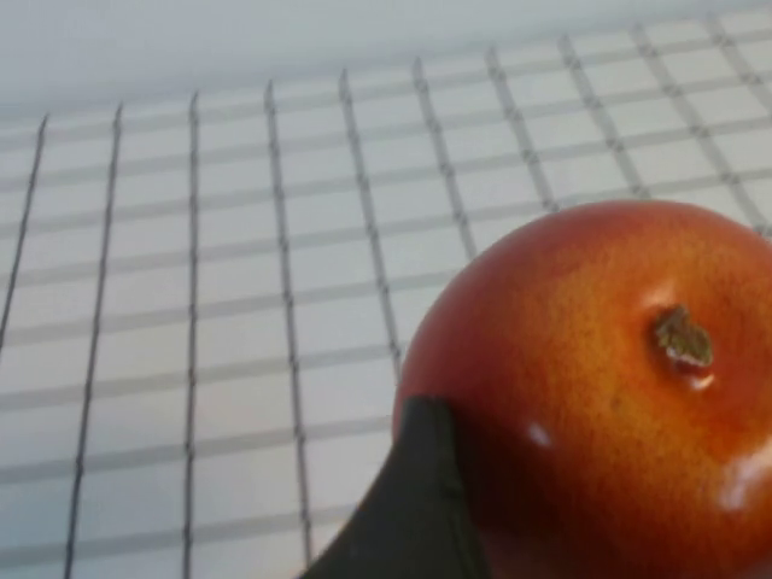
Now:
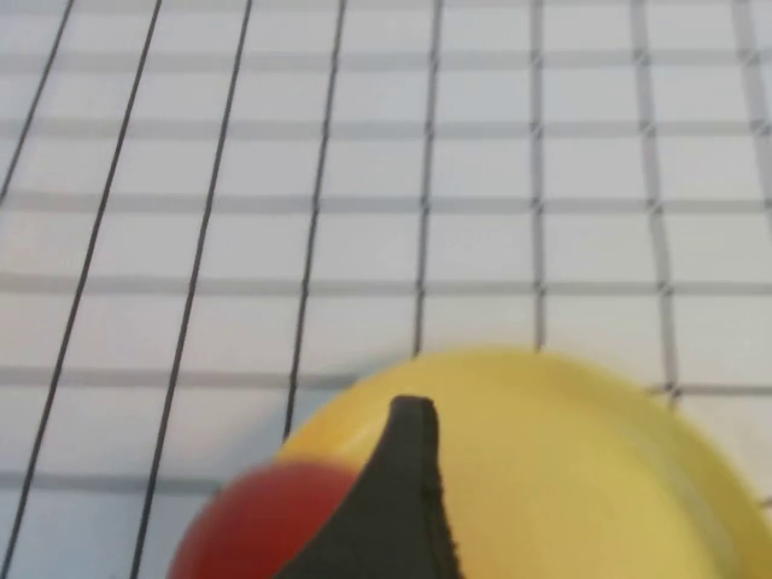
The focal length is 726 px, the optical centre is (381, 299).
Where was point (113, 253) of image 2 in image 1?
out of view
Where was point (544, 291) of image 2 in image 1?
hidden
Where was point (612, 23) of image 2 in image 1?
[460, 210]
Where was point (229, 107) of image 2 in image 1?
[97, 345]
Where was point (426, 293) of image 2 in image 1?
[311, 523]
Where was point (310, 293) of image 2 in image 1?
[191, 542]
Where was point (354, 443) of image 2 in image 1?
out of view
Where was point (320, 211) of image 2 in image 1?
[196, 446]
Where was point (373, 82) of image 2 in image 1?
[240, 298]
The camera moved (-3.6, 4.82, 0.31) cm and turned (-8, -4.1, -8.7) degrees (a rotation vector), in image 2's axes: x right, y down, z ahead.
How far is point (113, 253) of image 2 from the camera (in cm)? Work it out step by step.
In image 1: out of view, so can't triangulate
Depth by eye ≈ 33.0 cm
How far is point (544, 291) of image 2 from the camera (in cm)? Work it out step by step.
In image 1: hidden, so can't triangulate
Depth by eye ≈ 30.3 cm
